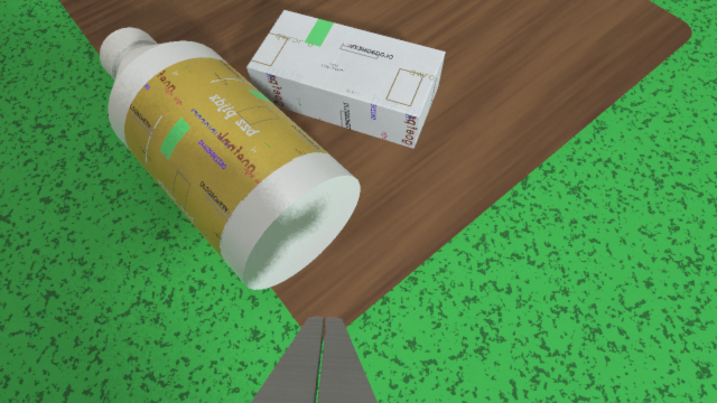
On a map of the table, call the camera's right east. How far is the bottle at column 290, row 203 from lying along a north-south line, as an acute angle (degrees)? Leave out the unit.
41

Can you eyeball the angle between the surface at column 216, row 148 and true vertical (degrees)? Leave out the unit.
79

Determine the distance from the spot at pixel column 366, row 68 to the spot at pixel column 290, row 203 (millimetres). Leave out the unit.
106

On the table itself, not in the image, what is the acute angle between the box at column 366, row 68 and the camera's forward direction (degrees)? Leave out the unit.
66

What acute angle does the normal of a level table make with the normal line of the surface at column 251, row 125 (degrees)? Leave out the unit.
18

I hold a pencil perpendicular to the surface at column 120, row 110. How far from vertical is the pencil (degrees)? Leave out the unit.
48

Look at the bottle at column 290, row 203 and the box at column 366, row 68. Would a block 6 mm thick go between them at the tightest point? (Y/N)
Y

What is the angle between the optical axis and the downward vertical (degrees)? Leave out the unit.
26

